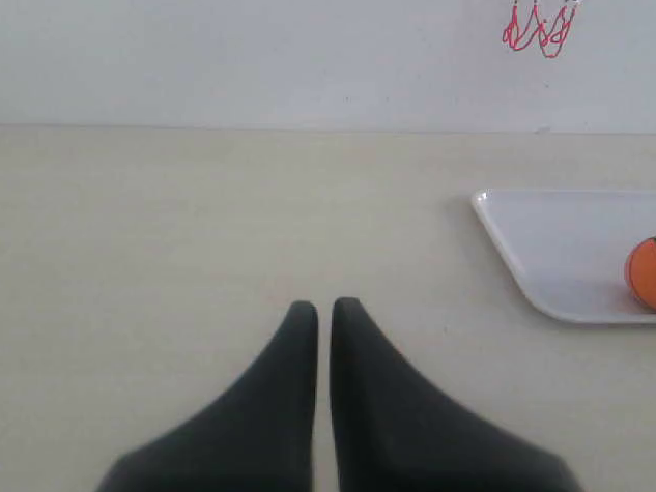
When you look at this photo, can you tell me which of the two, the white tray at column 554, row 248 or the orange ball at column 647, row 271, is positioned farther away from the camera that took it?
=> white tray
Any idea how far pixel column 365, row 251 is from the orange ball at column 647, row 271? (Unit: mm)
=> 219
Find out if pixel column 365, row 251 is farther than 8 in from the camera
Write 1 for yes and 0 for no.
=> 1
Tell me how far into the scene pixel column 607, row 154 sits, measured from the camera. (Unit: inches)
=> 26.2
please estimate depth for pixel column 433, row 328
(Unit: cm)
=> 38.6
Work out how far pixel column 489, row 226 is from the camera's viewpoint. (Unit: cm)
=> 48.9
